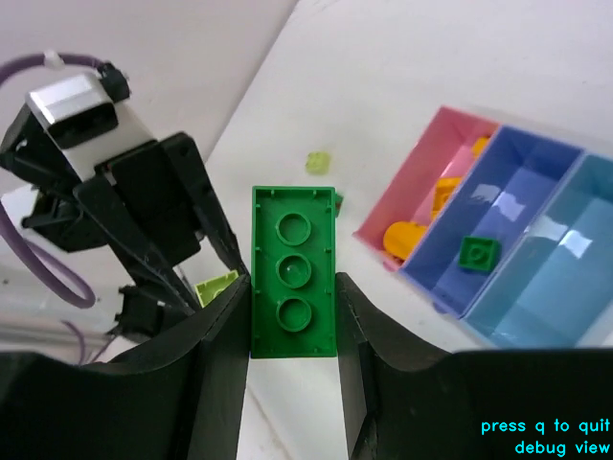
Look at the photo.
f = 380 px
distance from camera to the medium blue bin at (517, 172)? approx. 38.5 cm
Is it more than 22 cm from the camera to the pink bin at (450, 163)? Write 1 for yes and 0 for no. 1
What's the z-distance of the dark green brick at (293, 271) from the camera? approx. 13.9 cm
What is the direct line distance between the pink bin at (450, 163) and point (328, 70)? approx. 33.8 cm
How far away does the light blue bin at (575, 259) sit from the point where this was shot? approx. 32.8 cm
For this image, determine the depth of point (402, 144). approx. 50.5 cm
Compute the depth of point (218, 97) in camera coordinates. approx. 85.3 cm
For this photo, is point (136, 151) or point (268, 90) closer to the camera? point (136, 151)
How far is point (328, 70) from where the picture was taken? approx. 67.3 cm
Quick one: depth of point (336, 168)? approx. 57.7 cm
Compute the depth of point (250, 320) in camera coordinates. approx. 13.2 cm
